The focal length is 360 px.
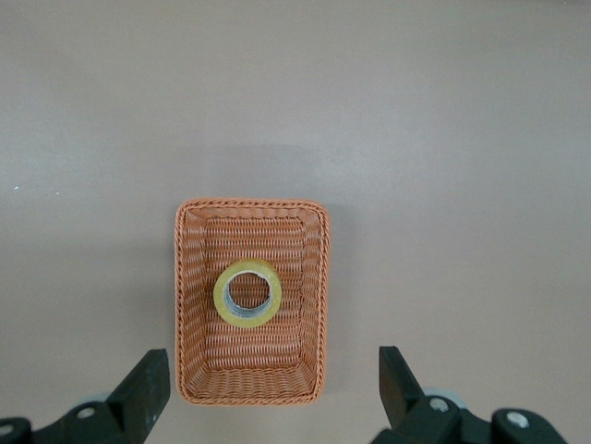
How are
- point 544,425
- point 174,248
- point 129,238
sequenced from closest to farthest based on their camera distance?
point 544,425 < point 174,248 < point 129,238

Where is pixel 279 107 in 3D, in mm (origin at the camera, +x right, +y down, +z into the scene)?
(-31, -197, 610)

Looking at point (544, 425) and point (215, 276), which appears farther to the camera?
point (215, 276)

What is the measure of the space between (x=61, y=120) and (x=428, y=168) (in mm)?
633

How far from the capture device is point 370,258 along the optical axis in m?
0.64

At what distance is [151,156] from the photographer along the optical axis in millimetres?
608

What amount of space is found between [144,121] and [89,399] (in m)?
0.50

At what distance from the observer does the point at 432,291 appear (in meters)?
0.64

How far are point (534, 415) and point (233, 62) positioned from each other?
62.4 cm

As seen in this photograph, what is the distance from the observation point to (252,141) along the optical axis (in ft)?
2.01

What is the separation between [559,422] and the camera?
0.67 metres

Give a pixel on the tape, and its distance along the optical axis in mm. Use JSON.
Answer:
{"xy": [247, 293], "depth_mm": 627}

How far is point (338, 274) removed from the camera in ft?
2.08

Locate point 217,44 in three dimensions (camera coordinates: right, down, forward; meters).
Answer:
(-0.135, -0.300, 0.597)

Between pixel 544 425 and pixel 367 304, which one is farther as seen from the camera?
pixel 367 304

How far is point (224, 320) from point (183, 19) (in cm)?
50.6

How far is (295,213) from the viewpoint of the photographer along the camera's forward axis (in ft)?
1.99

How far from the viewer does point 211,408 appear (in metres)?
0.64
